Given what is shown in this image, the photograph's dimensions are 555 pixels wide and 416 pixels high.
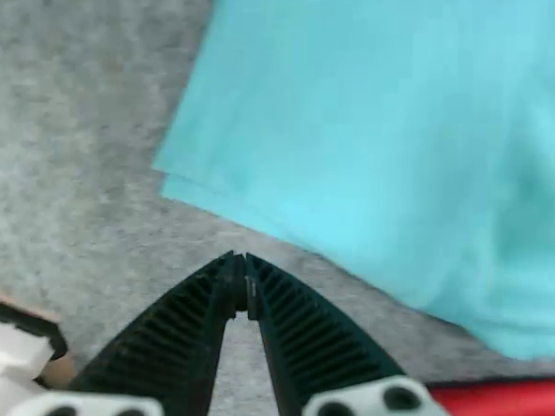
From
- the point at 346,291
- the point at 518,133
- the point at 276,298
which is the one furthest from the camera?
the point at 346,291

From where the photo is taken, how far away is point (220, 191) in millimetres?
147

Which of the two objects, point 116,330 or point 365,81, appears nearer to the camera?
point 365,81

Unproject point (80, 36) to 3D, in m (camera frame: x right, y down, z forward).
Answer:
(-0.058, -0.050, 0.125)

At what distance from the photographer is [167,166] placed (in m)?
0.144

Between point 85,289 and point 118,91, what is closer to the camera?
point 118,91

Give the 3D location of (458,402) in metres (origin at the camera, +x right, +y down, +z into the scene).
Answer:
(0.077, 0.083, 0.182)

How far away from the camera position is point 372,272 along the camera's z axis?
0.160m

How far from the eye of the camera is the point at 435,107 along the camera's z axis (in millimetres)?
129

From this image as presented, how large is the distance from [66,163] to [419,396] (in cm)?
12.9

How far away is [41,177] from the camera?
5.85 inches

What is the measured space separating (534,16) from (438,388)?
0.496 feet

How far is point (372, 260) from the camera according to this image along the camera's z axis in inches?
6.18

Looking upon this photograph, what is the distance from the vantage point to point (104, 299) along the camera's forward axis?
176mm

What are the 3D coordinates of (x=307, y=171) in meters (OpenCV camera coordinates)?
(0.010, -0.012, 0.141)

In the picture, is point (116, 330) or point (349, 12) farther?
point (116, 330)

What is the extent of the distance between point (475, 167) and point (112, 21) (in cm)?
11.9

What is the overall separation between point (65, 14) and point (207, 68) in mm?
43

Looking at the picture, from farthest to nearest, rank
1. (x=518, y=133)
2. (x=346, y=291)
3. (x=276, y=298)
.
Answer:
(x=346, y=291), (x=518, y=133), (x=276, y=298)

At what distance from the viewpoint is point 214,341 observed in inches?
4.00

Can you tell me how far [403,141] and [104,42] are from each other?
9.6 centimetres

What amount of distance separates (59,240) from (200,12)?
10.1cm

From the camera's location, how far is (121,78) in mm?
131
